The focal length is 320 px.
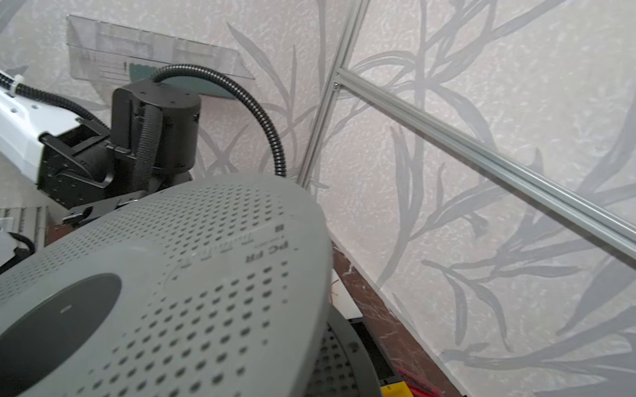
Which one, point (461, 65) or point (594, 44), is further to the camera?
point (461, 65)

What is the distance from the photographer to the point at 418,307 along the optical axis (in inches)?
31.72

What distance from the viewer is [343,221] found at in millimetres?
981

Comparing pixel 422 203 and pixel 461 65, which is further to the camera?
pixel 422 203

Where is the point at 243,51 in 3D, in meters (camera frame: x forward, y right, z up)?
(0.765, -0.187, 0.334)

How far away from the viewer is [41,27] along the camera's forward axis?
517 mm

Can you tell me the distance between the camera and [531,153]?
623mm

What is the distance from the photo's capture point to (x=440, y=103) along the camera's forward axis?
73.8 cm

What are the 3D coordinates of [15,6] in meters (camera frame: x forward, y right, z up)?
(0.483, -0.530, 0.318)

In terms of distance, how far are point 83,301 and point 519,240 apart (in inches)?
27.23

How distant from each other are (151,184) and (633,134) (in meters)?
0.637

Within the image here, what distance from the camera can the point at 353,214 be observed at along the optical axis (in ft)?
3.119

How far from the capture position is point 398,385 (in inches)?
21.84

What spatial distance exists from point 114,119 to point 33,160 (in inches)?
3.39

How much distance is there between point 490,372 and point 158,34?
36.40 inches

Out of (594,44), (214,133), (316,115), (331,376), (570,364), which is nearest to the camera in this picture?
(331,376)

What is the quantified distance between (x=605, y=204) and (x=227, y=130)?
75.0 cm

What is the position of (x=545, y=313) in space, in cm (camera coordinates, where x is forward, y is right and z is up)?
(62.3, 37.6, -18.4)

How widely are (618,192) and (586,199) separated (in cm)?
3.5

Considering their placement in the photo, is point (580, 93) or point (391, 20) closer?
point (580, 93)

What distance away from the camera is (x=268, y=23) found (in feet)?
2.515

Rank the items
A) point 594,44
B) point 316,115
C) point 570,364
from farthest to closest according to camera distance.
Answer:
1. point 316,115
2. point 570,364
3. point 594,44

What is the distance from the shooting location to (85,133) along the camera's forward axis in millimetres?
282
